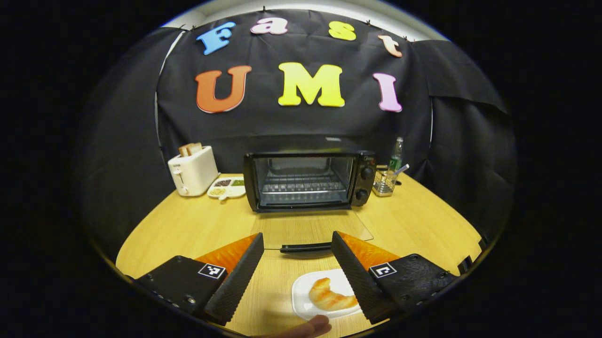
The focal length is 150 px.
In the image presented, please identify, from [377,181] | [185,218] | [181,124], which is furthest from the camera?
[181,124]

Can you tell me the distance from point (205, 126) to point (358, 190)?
734mm

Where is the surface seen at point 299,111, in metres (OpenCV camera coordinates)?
(0.001, -0.321, 0.654)

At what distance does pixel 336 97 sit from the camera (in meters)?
0.653

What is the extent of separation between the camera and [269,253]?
270 mm

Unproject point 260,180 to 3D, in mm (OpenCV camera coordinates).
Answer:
(-104, 24, 391)

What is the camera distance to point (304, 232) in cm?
33.7

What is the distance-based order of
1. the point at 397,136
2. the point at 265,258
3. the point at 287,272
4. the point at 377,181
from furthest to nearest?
1. the point at 397,136
2. the point at 377,181
3. the point at 265,258
4. the point at 287,272

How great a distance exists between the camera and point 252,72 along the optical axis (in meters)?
0.563

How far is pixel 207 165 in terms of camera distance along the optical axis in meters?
0.509

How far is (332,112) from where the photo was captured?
66.5cm

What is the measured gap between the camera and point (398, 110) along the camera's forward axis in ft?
2.132

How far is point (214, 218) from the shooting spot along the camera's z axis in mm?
365

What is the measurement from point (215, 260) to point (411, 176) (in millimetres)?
1124

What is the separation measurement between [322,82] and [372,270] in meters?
0.808

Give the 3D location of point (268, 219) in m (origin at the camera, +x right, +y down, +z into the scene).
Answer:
(-0.083, 0.146, 0.380)

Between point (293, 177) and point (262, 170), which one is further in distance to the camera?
point (293, 177)

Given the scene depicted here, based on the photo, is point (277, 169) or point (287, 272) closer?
point (287, 272)

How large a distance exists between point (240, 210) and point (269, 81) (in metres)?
0.653

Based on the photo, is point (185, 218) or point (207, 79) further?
point (207, 79)

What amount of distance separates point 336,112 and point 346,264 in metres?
0.723

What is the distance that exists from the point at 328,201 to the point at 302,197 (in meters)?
0.075

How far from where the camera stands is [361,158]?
340 millimetres
